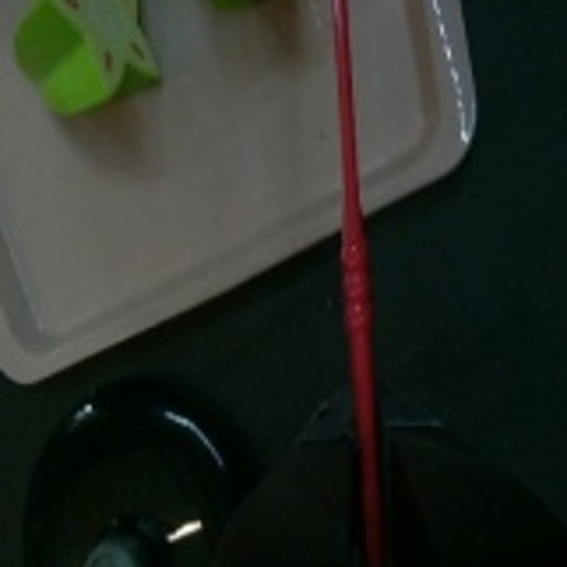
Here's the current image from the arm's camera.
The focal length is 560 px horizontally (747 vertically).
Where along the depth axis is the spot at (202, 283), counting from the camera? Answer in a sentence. Its depth is about 229 millimeters.
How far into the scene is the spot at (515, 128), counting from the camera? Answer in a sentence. It's 205 millimeters away.
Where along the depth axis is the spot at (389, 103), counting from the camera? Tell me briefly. Somewhere near 216 millimeters.
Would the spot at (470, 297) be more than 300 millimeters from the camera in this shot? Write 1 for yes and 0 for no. 0
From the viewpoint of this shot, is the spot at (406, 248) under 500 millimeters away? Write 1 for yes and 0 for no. 1
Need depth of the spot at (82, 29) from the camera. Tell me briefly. Approximately 216 millimeters.
